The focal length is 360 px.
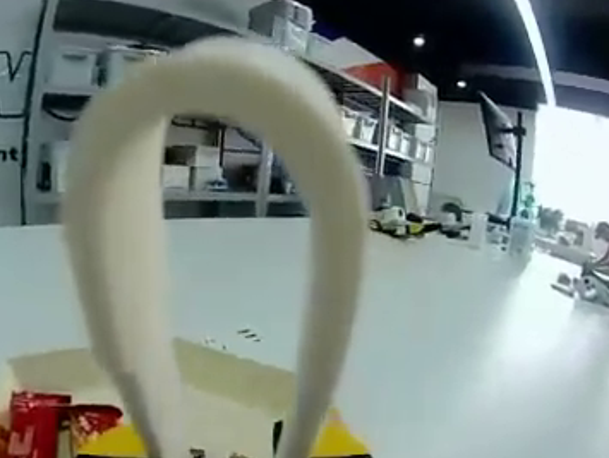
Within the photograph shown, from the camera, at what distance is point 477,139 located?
4.957 metres

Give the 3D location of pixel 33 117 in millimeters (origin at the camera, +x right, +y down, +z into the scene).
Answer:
(-1184, -552, 1250)

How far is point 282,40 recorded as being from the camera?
2283mm

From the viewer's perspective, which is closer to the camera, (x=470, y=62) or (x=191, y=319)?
(x=191, y=319)

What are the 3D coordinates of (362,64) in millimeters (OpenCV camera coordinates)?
(791, -1987, 4073)

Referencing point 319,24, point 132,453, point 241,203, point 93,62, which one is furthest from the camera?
point 319,24

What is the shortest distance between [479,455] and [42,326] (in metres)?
0.363

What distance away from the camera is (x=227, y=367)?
20.9 centimetres

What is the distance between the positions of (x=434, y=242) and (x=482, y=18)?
352.2cm

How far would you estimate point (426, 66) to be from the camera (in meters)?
4.761

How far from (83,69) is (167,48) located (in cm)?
99.5

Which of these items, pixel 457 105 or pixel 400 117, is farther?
pixel 457 105

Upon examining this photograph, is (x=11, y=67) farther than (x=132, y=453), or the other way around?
(x=11, y=67)

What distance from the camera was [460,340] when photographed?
37.6 cm

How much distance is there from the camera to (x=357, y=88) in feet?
10.408

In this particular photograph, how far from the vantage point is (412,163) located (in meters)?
4.443

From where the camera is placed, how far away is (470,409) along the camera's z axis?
0.797ft

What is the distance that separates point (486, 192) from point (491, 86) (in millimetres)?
1647

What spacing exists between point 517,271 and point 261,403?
0.892 meters

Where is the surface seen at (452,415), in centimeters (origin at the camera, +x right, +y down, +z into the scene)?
(12.0, 13.4, 23.3)

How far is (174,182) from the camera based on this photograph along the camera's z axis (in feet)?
7.297

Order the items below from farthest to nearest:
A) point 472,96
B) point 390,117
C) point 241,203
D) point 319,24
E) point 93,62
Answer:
point 472,96
point 390,117
point 319,24
point 241,203
point 93,62

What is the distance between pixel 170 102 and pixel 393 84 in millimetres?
5054
